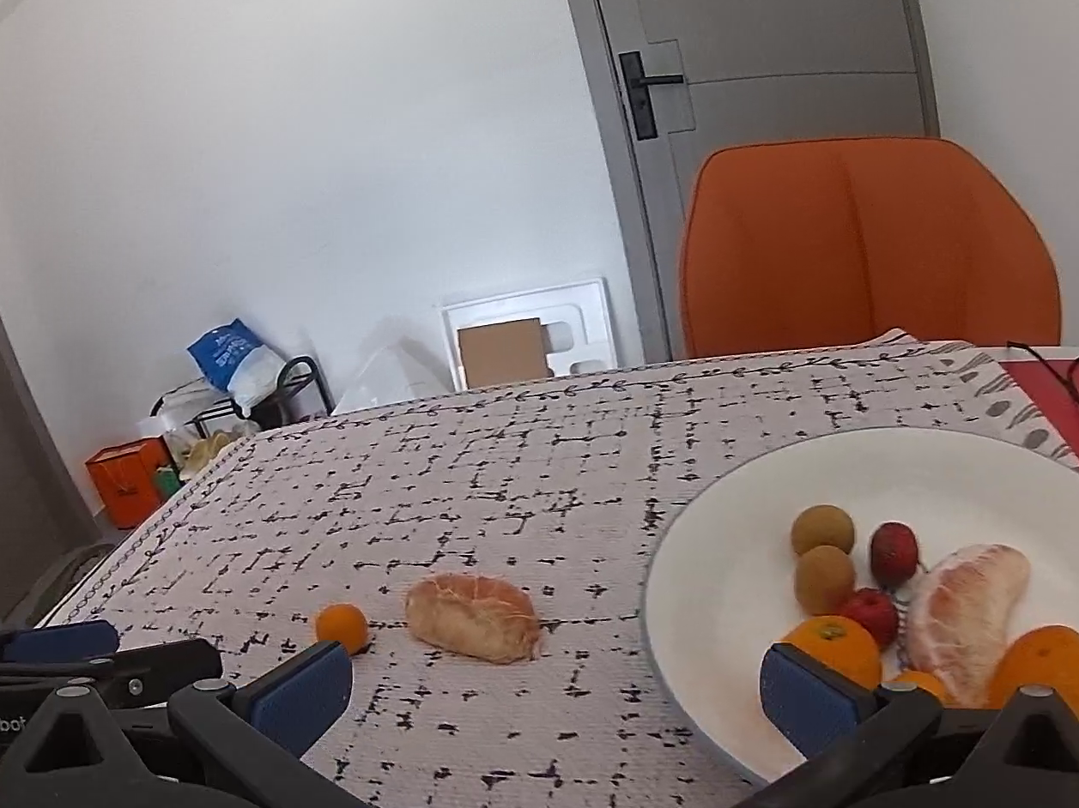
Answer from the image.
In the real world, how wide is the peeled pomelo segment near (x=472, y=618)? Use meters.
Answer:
Somewhere near 0.036 m.
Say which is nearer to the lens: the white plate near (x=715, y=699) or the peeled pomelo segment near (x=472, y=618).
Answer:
the white plate
